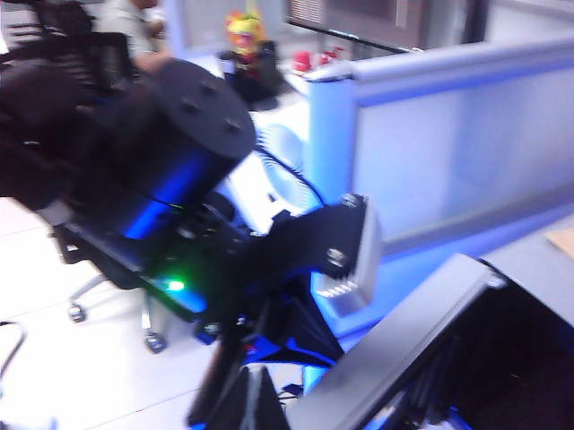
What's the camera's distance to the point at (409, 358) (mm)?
285 mm
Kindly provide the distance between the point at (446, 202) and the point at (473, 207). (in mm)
71 mm
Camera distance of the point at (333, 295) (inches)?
7.7 in
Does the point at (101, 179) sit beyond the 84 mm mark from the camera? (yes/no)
Yes
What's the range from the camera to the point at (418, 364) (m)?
0.290 m
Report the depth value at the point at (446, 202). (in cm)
66.1 cm
